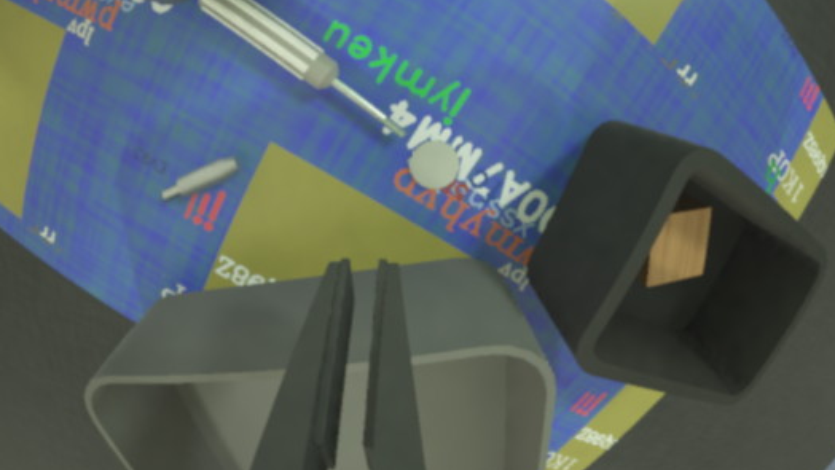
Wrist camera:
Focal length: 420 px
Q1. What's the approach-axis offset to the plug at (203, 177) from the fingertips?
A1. 2.6 inches

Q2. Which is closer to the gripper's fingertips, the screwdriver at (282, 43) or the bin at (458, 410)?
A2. the screwdriver

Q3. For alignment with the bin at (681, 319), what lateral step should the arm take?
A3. right 6.5 inches

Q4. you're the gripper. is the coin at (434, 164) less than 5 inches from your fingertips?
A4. yes

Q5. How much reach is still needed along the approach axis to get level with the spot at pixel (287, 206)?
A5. 2.8 inches

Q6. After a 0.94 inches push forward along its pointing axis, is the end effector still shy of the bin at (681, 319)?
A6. yes

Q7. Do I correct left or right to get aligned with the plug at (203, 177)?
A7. left

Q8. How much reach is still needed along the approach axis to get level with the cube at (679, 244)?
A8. 1.8 inches

